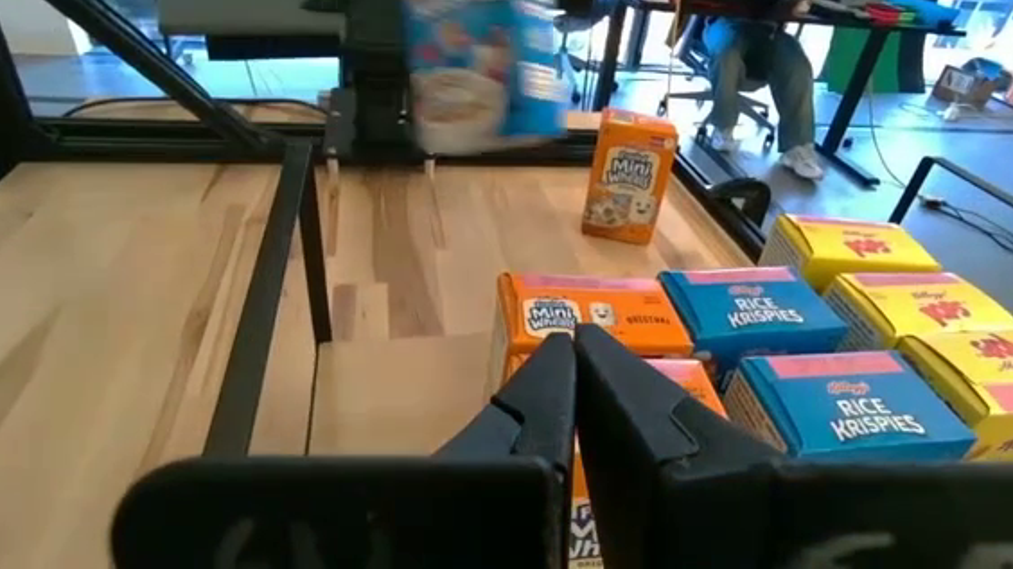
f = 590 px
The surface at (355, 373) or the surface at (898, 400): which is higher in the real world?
The surface at (898, 400).

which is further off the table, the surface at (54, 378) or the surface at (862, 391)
The surface at (862, 391).

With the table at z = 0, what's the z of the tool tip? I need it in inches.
9.5 inches.

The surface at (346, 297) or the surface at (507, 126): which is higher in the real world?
The surface at (507, 126).

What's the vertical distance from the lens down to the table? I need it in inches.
12.4 inches.

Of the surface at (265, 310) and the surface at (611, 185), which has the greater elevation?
The surface at (265, 310).

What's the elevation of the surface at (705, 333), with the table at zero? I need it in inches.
6.7 inches.

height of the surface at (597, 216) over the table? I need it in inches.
1.0 inches.

